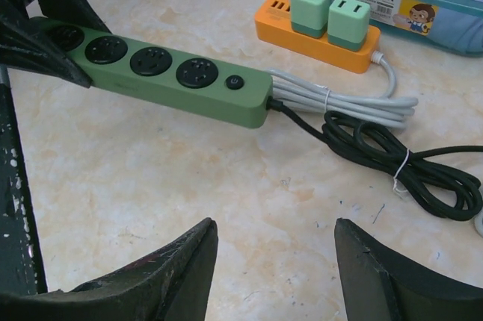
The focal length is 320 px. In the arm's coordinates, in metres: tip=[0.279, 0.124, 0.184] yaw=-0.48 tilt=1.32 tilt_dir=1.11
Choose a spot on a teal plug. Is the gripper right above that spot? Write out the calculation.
Teal plug: pixel (346, 29)
Going straight down, the gripper lands at: (294, 282)
Gap right in the picture: about 0.062 m
Gap up in the picture: about 0.252 m
Picture right, in the arm's axes = (cos(yaw), sin(yaw)) = (cos(-0.48), sin(-0.48)) = (0.887, -0.462)
Picture up, in the arm's axes = (-sin(yaw), cos(yaw)) = (0.462, 0.887)
Move = gap right * picture right + gap up * picture up = 0.062 * (0.887, -0.462) + 0.252 * (0.462, 0.887) = (0.171, 0.195) m
New position = tip + move = (0.279, 0.124) + (0.171, 0.195) = (0.450, 0.319) m
Length of the move = sqrt(0.171^2 + 0.195^2) = 0.259 m
Lined up (within 0.02 m)? 0.259 >= 0.02, so no
